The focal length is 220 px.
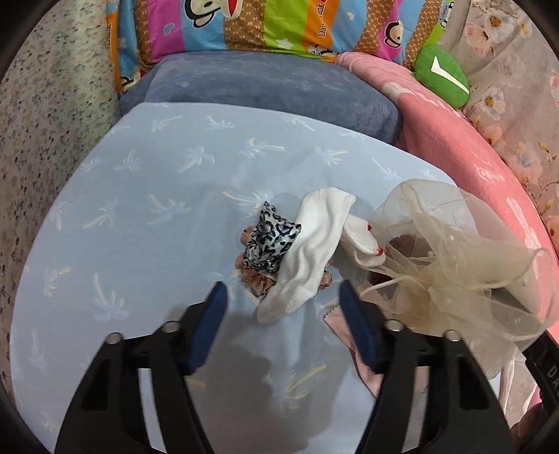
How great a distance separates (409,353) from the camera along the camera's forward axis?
0.181 ft

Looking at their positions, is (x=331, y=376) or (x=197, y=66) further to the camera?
(x=197, y=66)

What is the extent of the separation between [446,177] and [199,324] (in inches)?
18.67

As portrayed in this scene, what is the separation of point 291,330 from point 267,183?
14.6 cm

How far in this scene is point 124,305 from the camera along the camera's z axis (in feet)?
0.43

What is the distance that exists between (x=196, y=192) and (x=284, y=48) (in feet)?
2.42

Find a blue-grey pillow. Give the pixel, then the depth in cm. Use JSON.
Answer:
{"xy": [266, 91], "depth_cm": 39.0}

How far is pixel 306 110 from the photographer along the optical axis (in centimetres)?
44.2

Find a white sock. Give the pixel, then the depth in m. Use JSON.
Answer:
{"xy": [314, 251], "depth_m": 0.128}

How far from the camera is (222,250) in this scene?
17.4cm

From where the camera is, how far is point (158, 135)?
0.796 ft

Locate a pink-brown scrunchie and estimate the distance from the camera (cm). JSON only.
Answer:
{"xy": [259, 283], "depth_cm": 15.2}

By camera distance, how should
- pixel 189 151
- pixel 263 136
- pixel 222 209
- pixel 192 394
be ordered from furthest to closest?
pixel 263 136 > pixel 189 151 > pixel 222 209 > pixel 192 394

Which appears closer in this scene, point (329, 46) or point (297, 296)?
point (297, 296)

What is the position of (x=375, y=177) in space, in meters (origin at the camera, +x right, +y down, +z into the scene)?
(0.123, -0.068, 0.266)

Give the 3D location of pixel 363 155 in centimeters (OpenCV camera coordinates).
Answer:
(11.5, -10.7, 28.8)

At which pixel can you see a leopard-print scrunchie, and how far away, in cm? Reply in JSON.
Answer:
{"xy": [273, 241], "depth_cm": 13.0}

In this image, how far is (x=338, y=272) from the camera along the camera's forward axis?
18.4cm

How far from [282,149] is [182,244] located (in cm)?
16.7

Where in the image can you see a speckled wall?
[45,140]

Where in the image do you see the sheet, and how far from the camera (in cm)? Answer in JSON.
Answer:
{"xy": [140, 224], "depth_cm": 17.2}

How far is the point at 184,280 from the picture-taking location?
0.15 m

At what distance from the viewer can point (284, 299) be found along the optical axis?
5.02 inches
